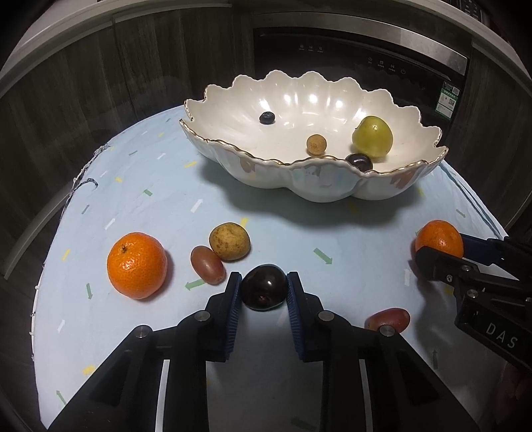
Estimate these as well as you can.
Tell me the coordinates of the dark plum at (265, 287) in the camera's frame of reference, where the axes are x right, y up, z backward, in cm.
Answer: (0.1, -3.3, -10.5)
